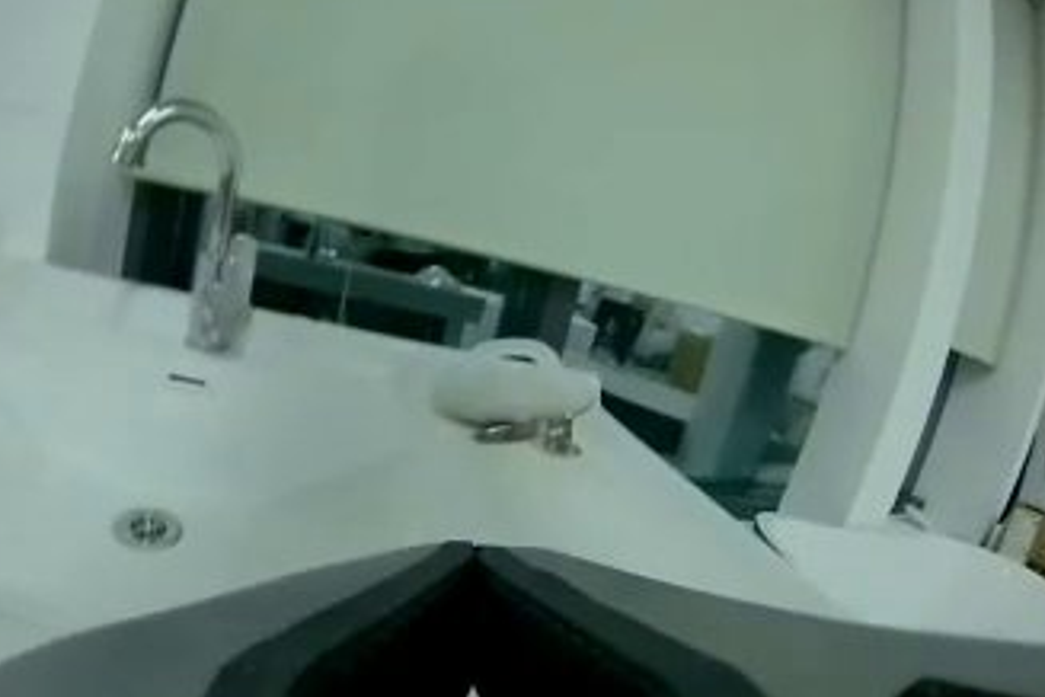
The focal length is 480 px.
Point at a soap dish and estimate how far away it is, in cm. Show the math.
Pixel: (509, 394)
Edge pixels: (436, 379), (600, 406)
Size in the image = sqrt((600 - 436)^2 + (406 - 379)^2) = 166 px
Real size: about 19.3 cm
Distance from the camera = focal length * real size / size in the image = 480 * 19.3 / 166 = 55.8 cm
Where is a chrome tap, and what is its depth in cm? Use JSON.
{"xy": [222, 292], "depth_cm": 47.1}
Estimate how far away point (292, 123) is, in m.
0.719
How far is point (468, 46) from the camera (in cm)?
74.2
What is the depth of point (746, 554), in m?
0.322
